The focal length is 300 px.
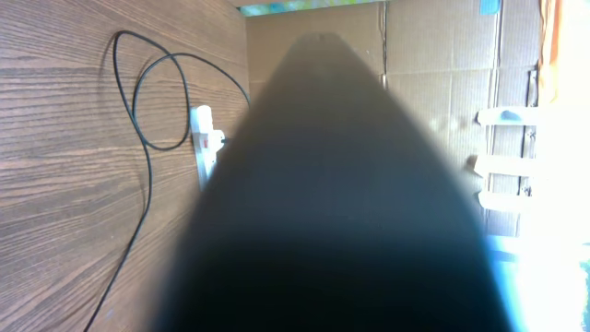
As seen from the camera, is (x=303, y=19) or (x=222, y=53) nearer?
(x=222, y=53)

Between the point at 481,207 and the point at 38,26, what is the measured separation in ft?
3.618

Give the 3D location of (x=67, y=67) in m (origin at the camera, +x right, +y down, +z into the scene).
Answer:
(-0.309, -0.134, 0.402)

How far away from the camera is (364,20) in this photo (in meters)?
0.910

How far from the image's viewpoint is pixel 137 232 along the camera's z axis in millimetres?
525

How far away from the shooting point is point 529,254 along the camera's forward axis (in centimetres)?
92.3

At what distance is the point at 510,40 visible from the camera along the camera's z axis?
0.838 metres

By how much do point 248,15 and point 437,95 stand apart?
65.1 cm

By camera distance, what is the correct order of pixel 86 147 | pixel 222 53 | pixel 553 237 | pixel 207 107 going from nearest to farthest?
pixel 86 147, pixel 207 107, pixel 222 53, pixel 553 237

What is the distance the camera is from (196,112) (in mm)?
676

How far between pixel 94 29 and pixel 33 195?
25.3 centimetres

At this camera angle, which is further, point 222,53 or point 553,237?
point 553,237

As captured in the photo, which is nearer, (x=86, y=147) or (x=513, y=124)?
(x=86, y=147)

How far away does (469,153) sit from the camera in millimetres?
910

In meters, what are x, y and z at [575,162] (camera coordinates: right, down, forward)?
(0.800, -0.011, 0.847)

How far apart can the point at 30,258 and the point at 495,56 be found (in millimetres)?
1107

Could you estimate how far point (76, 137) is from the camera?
415 millimetres

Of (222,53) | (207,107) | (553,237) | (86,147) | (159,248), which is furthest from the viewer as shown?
(553,237)

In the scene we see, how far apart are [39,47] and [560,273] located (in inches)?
52.83

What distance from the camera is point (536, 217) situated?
89.7 centimetres

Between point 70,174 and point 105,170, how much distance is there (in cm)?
5.6

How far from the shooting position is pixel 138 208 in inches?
20.76

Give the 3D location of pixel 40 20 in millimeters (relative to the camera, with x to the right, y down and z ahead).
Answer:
(-317, -181, 368)
